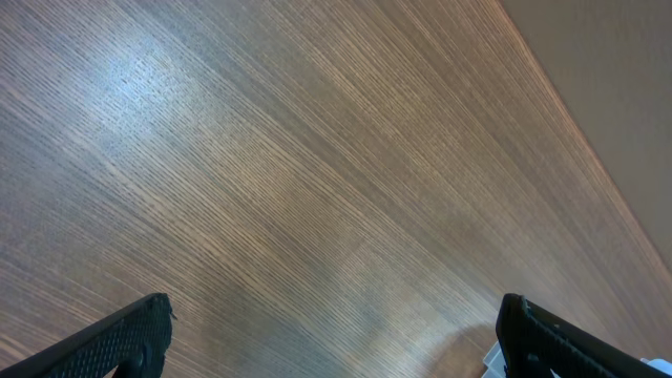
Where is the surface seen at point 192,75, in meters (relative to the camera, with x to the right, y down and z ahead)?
(-0.111, -0.088, 0.260)

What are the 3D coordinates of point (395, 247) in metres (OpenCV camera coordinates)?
(0.055, 0.055, 0.328)

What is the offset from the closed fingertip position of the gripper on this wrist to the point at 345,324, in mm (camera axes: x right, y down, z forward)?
(9, 91, 220)

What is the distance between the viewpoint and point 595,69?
339 mm

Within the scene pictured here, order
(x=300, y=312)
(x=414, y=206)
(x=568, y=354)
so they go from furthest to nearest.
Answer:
(x=414, y=206) → (x=300, y=312) → (x=568, y=354)

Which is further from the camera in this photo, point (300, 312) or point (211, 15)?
point (300, 312)

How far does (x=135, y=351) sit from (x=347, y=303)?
9.87 inches

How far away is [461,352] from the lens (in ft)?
1.190

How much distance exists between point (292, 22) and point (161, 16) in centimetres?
9.9

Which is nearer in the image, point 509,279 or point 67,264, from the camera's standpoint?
point 67,264

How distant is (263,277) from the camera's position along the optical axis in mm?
287

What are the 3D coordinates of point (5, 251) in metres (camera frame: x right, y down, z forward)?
(-0.224, 0.041, 0.228)

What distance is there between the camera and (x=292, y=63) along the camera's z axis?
28.4 cm

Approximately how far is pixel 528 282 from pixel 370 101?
279 millimetres

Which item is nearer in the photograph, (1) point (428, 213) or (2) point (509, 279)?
(1) point (428, 213)

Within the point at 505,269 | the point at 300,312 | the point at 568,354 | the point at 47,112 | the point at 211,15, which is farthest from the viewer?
the point at 505,269

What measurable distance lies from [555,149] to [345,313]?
30.2cm

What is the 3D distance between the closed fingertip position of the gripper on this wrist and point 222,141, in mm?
209

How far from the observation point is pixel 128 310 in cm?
7.9

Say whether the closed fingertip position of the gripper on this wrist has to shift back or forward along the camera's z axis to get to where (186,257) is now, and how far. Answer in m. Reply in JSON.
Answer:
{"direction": "forward", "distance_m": 0.171}

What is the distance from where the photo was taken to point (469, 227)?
35.6 centimetres

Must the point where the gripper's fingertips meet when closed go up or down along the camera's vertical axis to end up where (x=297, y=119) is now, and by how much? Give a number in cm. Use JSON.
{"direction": "up", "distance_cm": 9.4}

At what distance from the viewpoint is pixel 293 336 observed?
0.981ft

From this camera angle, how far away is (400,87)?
0.319 meters

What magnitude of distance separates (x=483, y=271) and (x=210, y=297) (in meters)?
0.276

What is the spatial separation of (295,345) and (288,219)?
113 millimetres

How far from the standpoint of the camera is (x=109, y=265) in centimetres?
24.8
